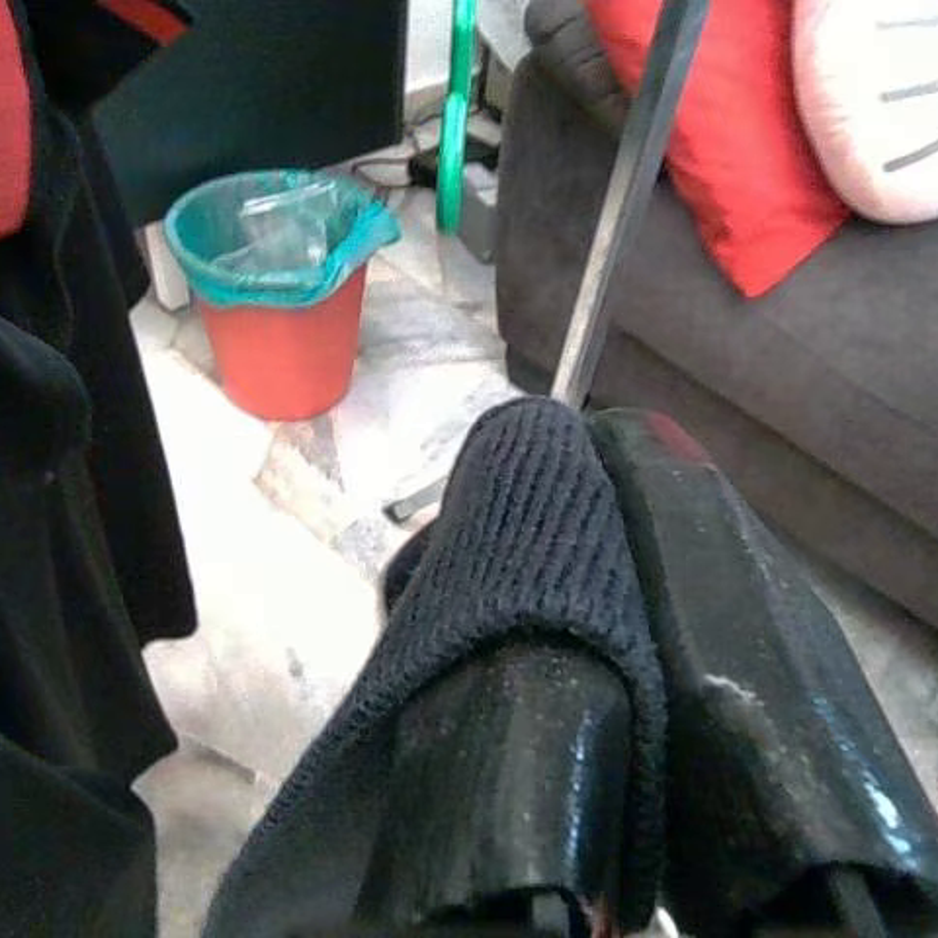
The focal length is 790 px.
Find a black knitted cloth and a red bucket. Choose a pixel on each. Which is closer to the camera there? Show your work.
Black knitted cloth: pixel (526, 555), depth ≈ 6.1 cm
Red bucket: pixel (284, 360), depth ≈ 96.6 cm
Depths: 6.1 < 96.6
Answer: black knitted cloth
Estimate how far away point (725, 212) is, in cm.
72.9
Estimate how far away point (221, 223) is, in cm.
103.7
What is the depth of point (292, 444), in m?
1.038
